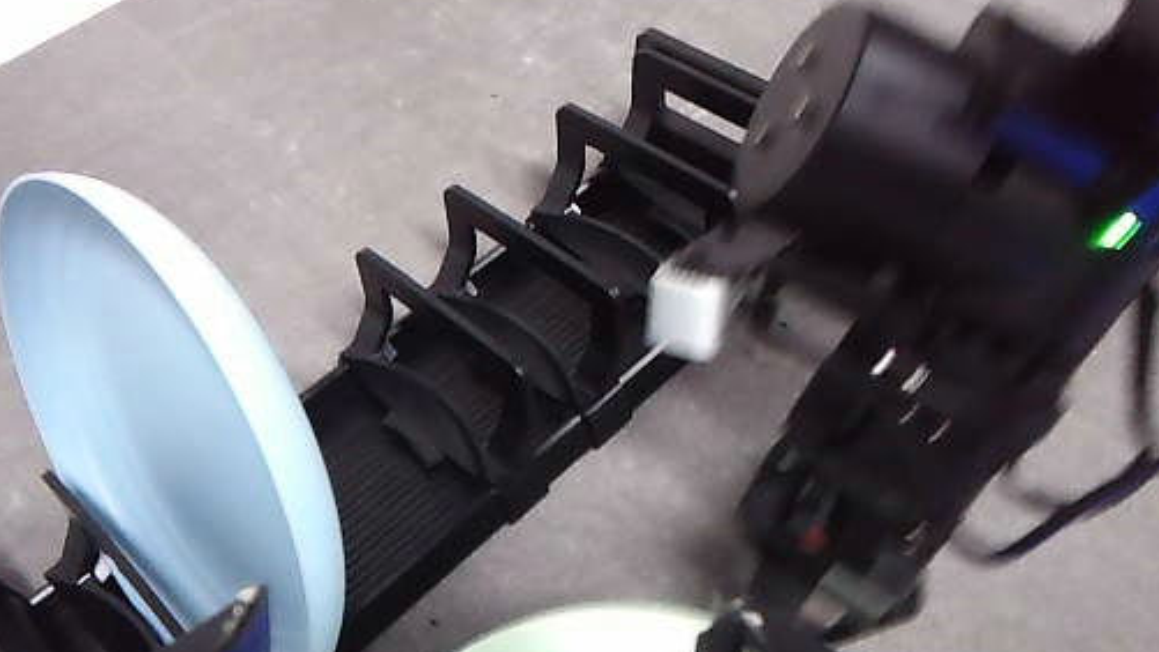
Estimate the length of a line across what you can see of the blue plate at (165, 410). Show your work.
Actual size ≈ 18.6 cm
Edges: (4, 195), (336, 637)
Apparent size = √((336 − 4)² + (637 − 195)²) = 553 px
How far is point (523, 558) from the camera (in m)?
0.44
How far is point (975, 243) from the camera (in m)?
0.26
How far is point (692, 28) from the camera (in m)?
0.64
